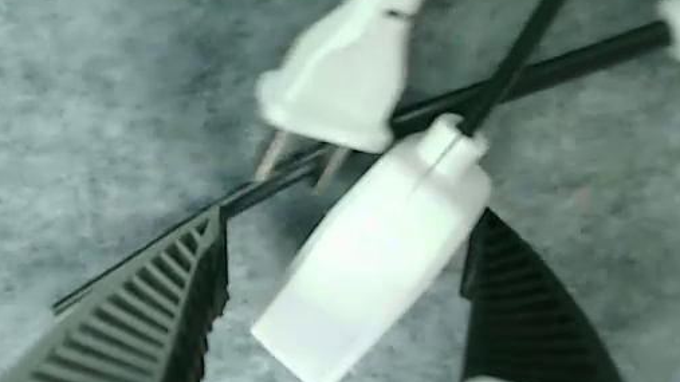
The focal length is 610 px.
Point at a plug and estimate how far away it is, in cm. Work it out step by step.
Location: (372, 258)
Edge pixels: (336, 207), (425, 290)
Apparent size = √((425 - 336)² + (290 - 207)²) = 122 px
Real size ≈ 2.3 cm
Depth = focal length · real size / apparent size = 610 · 2.3 / 122 = 11.5 cm
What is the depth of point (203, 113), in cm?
11.8
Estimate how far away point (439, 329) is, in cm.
16.4
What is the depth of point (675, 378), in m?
0.187
